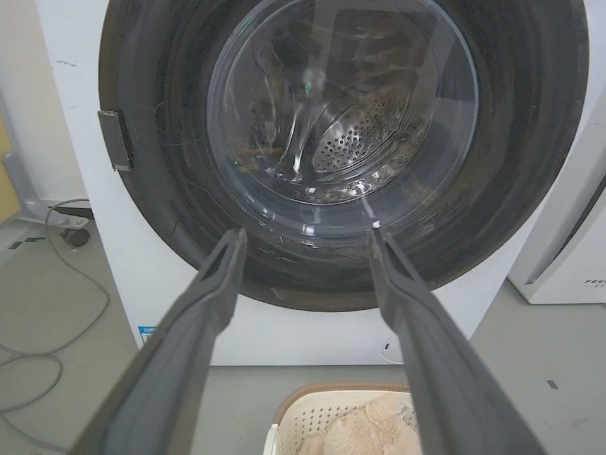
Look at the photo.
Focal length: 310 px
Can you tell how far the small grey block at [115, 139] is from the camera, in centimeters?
31.1 centimeters
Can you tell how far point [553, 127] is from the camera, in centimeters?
30.4 centimeters
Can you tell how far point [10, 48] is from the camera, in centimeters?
72.5 centimeters
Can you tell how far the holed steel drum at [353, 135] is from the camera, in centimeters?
40.9 centimeters
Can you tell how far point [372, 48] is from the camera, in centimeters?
33.9 centimeters
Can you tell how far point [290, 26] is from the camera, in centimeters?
31.6 centimeters
